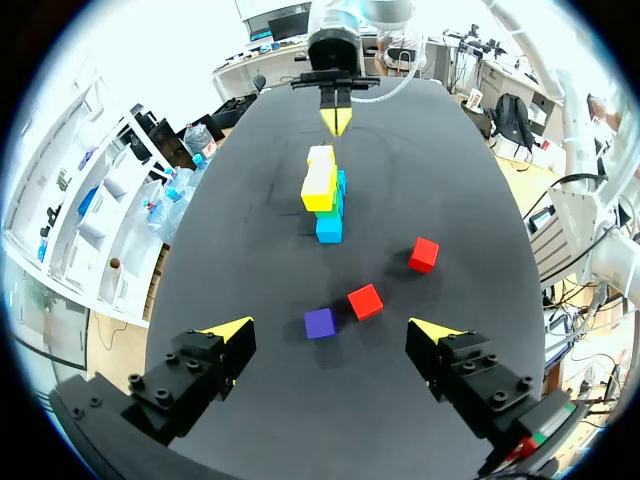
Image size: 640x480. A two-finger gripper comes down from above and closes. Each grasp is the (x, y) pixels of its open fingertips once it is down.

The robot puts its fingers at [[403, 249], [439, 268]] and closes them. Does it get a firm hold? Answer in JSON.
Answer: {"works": true}

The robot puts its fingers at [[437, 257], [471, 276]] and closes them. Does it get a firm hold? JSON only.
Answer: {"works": false, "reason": "misses"}

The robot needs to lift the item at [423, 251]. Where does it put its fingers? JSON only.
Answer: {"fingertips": [[404, 251], [438, 266]]}

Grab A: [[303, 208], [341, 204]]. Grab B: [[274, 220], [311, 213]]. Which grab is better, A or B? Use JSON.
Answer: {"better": "A", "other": "finger_hits_object"}

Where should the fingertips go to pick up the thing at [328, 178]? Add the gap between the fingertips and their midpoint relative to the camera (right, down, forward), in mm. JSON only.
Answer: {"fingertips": [[302, 181], [346, 183]], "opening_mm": 62, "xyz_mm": [-8, -83, 271]}

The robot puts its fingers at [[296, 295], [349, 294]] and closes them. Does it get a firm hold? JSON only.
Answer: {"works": false, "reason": "misses"}

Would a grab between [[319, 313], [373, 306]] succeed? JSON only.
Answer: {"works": false, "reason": "finger_hits_object"}

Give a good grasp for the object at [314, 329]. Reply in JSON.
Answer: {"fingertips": [[302, 328], [344, 322]]}

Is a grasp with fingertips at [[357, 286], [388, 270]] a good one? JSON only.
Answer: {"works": false, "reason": "finger_hits_object"}

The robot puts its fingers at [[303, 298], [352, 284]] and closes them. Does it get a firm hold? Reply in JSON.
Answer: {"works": false, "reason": "misses"}

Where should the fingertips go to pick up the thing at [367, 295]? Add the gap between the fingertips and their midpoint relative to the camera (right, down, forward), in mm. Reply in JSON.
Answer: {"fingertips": [[345, 314], [384, 295]], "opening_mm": 53, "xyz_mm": [43, 73, 242]}

